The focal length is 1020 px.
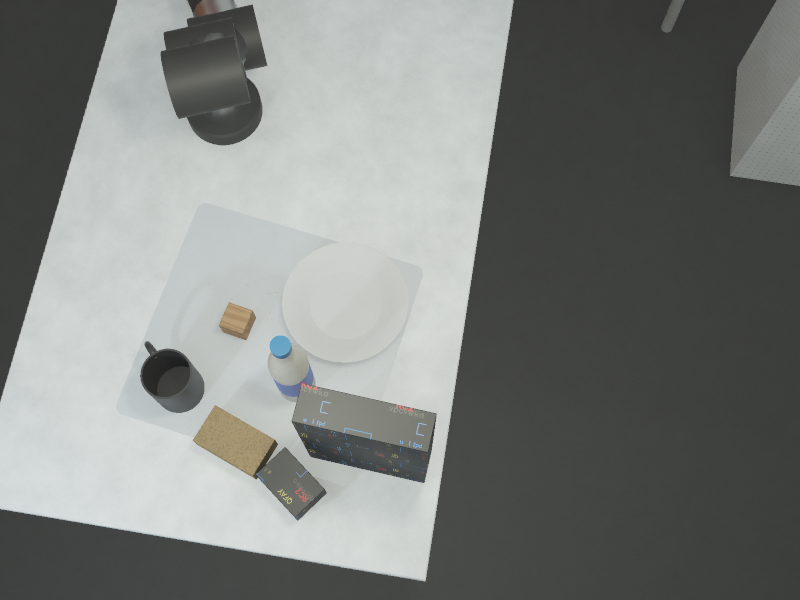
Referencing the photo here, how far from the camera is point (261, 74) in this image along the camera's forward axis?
1823mm

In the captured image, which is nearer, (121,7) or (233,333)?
(233,333)

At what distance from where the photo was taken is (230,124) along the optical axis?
1753 mm

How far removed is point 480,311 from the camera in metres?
2.33

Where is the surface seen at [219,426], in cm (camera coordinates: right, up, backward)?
(-28.0, -19.6, -158.1)

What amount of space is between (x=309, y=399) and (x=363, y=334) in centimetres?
33.2

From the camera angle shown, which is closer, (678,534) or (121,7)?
(121,7)

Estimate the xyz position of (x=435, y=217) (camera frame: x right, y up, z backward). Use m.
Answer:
(0.060, 0.141, -1.735)

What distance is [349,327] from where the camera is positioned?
167.0 centimetres

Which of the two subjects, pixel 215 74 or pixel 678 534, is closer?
pixel 215 74

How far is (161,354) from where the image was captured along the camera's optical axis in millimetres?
1571

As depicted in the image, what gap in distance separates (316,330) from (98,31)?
51.86 inches

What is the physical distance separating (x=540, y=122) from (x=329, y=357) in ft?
3.60

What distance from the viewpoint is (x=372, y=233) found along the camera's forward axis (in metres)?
1.73

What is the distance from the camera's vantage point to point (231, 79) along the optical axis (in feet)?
4.81

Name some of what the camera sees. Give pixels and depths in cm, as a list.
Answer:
- box (291, 483): 155.0 cm

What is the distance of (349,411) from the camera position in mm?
1342

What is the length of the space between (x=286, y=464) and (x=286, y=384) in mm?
132
